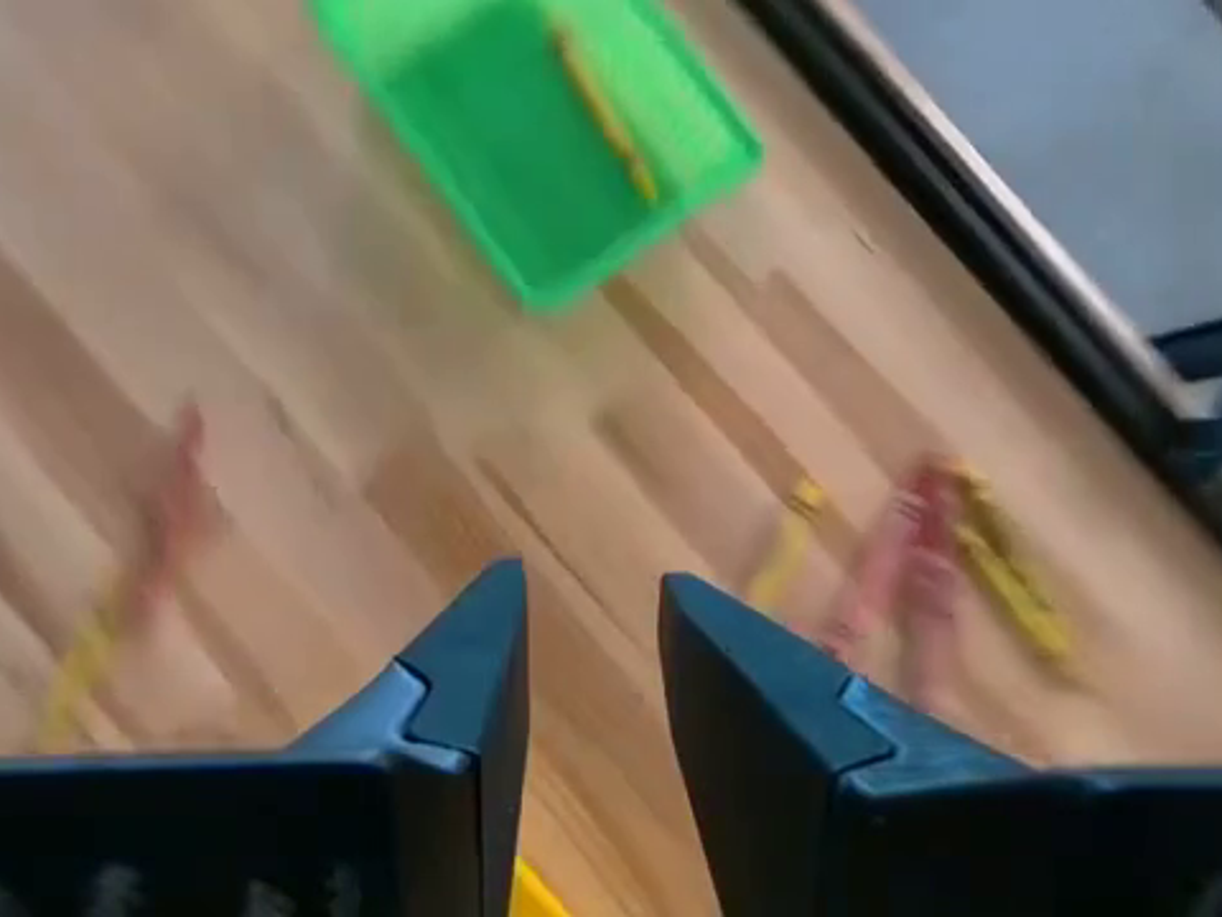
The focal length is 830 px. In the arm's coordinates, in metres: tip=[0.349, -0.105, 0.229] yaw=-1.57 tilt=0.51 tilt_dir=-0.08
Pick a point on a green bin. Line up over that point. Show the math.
Green bin: pixel (535, 128)
Going straight down, the gripper lands at: (538, 588)
Offset right in the picture ≈ -0.002 m
Offset up in the picture ≈ 0.199 m
Picture right, in the arm's axes = (cos(yaw), sin(yaw)) = (cos(-1.57), sin(-1.57)) = (0.001, -1.000)
Picture up, in the arm's axes = (-sin(yaw), cos(yaw)) = (1.000, 0.001)
Move = offset right * picture right + offset up * picture up = -0.002 * (0.001, -1.000) + 0.199 * (1.000, 0.001) = (0.199, 0.002) m
New position = tip + move = (0.349, -0.105) + (0.199, 0.002) = (0.548, -0.103) m
Distance to move = sqrt(0.199^2 + 0.002^2) = 0.199 m
Lined up before the move (within 0.02 m)? 0.199 >= 0.02, so no
